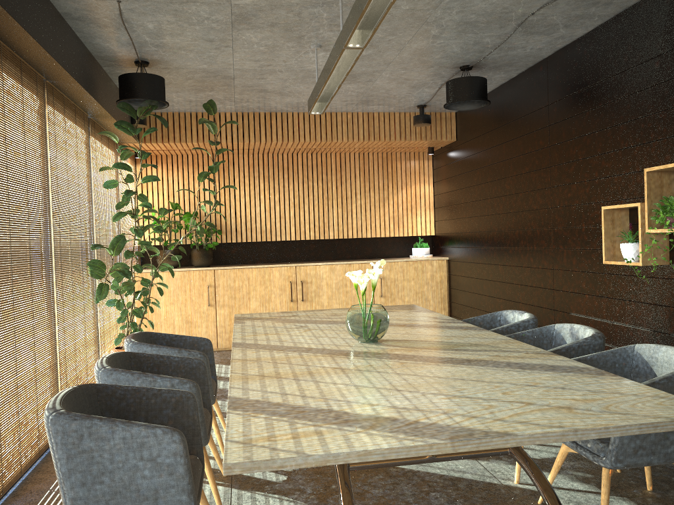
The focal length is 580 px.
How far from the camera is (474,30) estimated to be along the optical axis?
5.36 meters

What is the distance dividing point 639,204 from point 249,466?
3899mm

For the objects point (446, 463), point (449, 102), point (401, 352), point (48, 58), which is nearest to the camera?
point (401, 352)

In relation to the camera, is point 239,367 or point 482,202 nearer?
point 239,367

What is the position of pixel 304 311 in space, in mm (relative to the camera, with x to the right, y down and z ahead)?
(-320, 578, 5724)

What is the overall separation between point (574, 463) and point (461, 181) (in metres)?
5.35

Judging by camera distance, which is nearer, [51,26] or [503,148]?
[51,26]

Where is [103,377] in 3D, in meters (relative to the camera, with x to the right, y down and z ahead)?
(-1.34, 0.72, 3.36)

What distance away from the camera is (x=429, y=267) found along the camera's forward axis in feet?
30.8

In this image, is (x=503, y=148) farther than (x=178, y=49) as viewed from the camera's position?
Yes

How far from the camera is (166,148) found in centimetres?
864

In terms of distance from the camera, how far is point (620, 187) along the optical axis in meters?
5.12

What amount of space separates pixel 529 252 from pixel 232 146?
519cm

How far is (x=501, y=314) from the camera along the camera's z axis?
527 cm

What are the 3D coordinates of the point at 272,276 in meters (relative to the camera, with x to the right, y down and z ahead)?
(-0.99, 0.37, 8.97)

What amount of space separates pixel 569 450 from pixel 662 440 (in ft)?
1.82

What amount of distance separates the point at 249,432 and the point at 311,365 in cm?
110

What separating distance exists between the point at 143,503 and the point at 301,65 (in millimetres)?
4845

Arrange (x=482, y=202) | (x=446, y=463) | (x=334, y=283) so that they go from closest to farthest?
1. (x=446, y=463)
2. (x=482, y=202)
3. (x=334, y=283)

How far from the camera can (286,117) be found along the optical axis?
8.44 m

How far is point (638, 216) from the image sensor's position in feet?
16.1

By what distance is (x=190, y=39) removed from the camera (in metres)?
5.33

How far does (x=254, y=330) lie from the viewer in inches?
181
